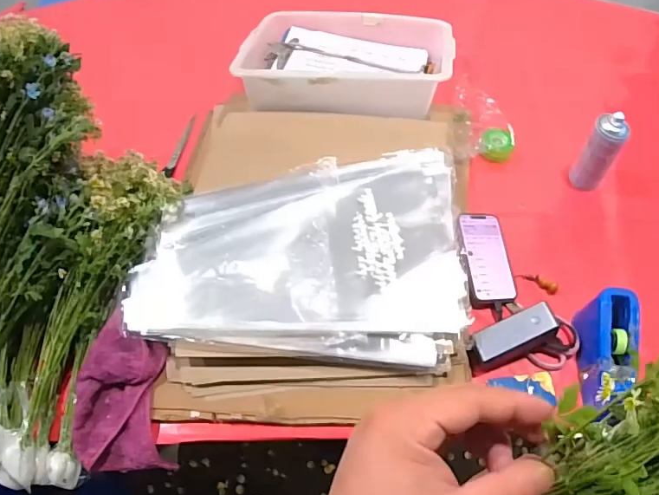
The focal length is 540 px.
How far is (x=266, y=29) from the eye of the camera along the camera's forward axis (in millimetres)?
1036

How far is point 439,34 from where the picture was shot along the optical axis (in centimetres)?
107.3

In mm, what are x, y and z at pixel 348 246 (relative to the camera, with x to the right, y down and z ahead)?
(28, -1, 781)

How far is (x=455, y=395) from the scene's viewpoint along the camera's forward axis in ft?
0.801

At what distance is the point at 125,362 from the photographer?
771 millimetres

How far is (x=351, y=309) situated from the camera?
74.8 cm

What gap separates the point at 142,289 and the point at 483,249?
21.83 inches

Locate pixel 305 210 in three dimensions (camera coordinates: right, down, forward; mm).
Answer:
(-37, -54, 795)

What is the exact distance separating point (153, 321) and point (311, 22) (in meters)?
0.690

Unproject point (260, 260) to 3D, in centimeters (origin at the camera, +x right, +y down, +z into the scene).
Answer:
(-9.9, 1.6, 76.3)

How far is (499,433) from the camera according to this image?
10.35 inches

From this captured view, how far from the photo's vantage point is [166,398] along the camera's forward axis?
0.764 meters

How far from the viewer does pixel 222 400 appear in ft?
2.474

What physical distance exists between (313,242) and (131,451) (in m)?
0.425

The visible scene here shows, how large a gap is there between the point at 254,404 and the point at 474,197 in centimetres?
56.8

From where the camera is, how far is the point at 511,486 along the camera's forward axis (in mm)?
213
